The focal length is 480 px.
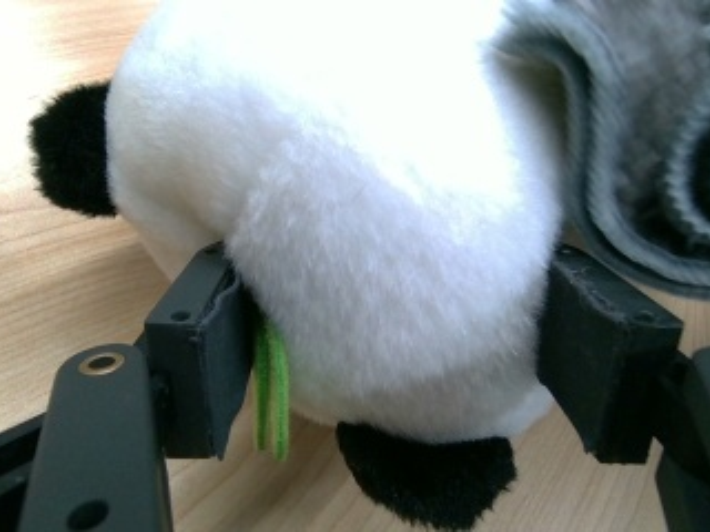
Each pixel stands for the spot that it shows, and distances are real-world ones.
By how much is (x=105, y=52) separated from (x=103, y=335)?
0.147m

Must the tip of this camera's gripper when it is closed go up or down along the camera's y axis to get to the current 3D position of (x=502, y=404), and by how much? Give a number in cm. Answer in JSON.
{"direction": "down", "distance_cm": 2.4}

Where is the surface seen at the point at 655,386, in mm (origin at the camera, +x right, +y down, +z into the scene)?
(44, 18, 71)

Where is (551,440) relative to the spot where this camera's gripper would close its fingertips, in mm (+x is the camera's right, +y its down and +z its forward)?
(63, 59, 58)

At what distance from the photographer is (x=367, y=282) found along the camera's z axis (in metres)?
0.080

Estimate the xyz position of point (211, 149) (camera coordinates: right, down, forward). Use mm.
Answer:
(-26, -21, 85)

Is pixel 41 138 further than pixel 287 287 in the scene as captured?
Yes

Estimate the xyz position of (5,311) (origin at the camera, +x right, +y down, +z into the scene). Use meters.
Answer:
(-0.100, 0.013, 0.133)

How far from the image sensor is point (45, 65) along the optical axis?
19.7 cm

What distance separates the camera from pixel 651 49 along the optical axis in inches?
3.74

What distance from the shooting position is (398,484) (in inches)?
3.43

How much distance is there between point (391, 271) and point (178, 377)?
3.7 centimetres

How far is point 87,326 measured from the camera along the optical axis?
13.8 centimetres

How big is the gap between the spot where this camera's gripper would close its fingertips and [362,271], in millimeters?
33

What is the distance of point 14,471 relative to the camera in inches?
2.41

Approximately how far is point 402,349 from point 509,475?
3.5 cm

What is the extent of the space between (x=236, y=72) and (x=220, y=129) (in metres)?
0.015

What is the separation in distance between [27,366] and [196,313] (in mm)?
88

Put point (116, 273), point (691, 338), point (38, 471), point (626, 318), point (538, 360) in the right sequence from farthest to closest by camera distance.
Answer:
point (691, 338)
point (116, 273)
point (538, 360)
point (626, 318)
point (38, 471)

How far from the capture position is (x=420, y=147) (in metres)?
0.094

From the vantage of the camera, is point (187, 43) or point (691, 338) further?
point (691, 338)

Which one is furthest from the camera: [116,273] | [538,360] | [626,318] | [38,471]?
[116,273]

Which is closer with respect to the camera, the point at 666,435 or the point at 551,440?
the point at 666,435

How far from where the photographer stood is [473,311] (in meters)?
0.092

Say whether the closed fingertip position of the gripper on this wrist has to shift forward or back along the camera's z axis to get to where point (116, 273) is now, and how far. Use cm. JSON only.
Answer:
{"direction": "forward", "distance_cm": 4.0}

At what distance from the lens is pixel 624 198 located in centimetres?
10.4

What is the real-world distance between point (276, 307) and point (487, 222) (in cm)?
4.4
